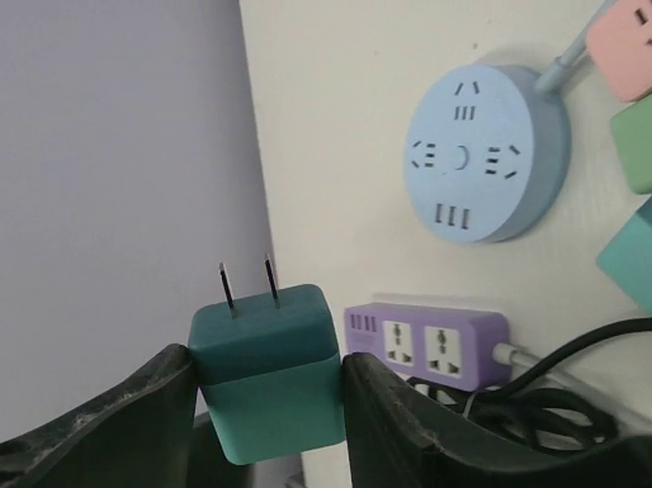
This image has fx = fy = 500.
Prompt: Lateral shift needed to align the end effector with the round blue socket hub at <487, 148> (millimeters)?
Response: 124 mm right

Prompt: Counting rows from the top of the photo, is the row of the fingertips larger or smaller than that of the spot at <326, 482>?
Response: Smaller

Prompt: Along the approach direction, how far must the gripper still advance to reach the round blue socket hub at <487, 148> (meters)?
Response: 0.173 m

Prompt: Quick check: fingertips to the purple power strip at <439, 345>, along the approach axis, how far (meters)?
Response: 0.118 m

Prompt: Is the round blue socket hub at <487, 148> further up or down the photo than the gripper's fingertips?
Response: Up

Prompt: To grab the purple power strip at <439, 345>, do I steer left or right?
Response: Right

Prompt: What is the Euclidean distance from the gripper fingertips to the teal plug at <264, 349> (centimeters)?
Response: 1.5 cm

